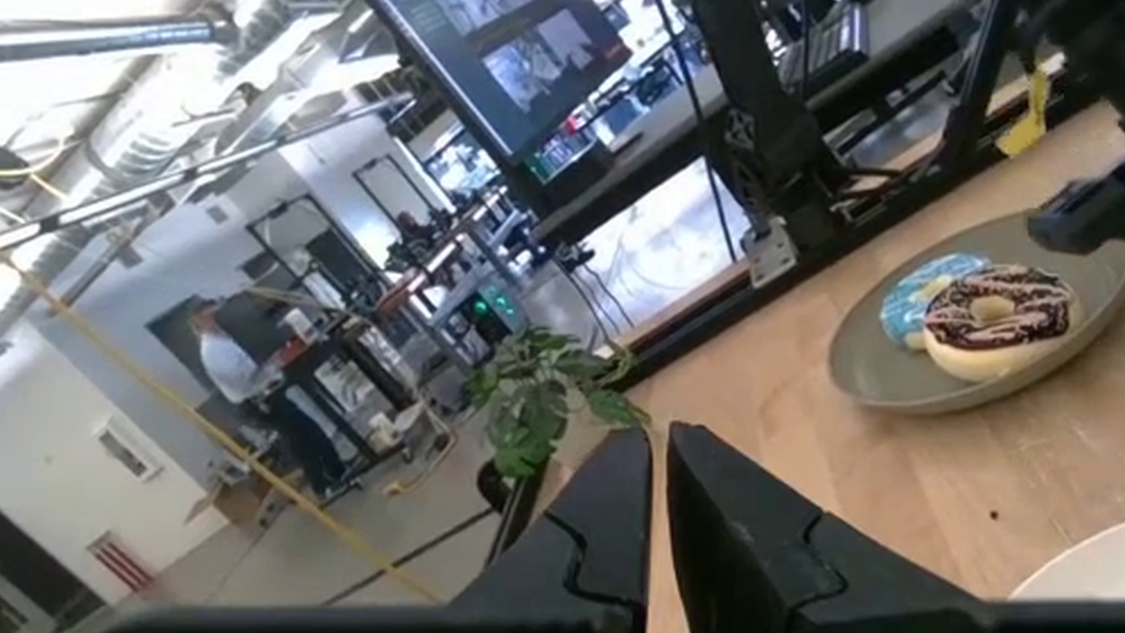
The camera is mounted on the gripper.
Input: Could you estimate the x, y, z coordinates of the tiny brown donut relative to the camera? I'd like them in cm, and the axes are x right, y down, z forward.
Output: (24.0, 0.0, 41.1)
